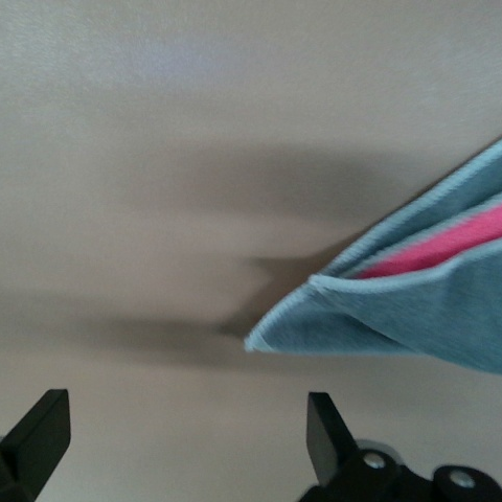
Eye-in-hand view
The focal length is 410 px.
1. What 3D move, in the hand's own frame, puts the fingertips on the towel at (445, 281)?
0.11 meters right, 0.04 meters up, 0.02 meters forward
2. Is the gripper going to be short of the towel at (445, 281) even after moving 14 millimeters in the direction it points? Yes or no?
yes
